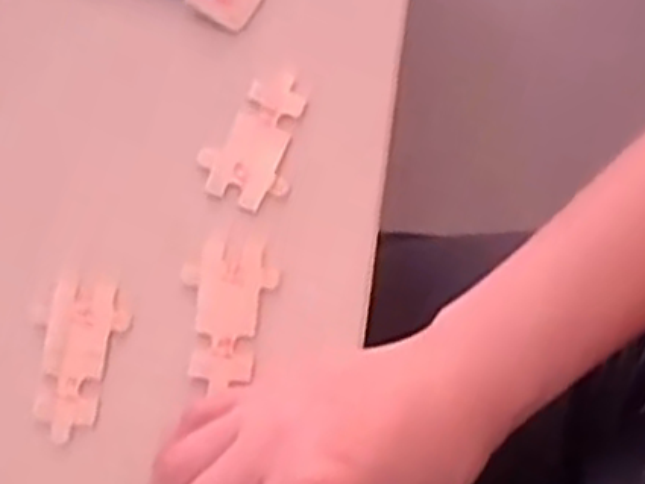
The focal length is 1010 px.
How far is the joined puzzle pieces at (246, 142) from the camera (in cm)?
41.6
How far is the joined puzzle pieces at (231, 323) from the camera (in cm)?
39.8
